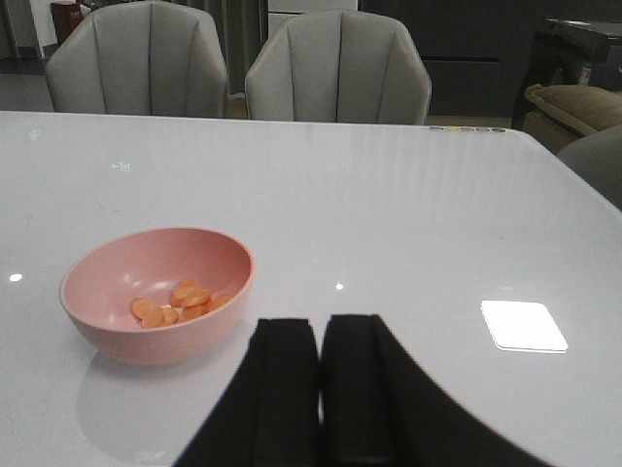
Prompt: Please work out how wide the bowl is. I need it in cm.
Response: 12.5 centimeters

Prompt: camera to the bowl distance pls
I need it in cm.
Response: 40.6 centimeters

